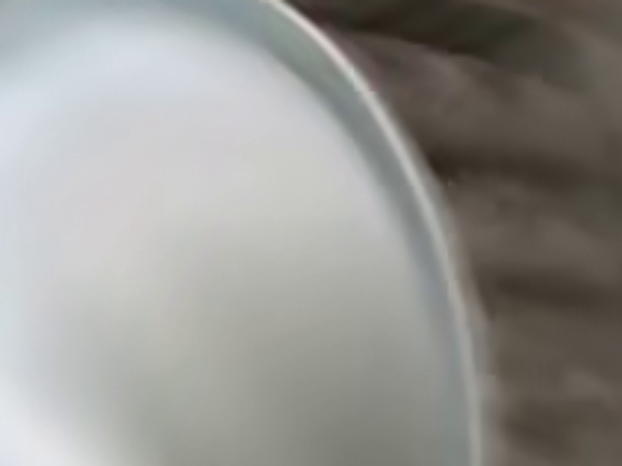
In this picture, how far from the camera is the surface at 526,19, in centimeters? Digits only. 43.3
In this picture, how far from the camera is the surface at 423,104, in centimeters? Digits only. 42.1
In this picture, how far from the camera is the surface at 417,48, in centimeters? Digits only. 42.5
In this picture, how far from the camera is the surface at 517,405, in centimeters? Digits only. 44.7
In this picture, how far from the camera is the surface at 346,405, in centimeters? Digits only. 15.8
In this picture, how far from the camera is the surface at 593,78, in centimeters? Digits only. 46.6
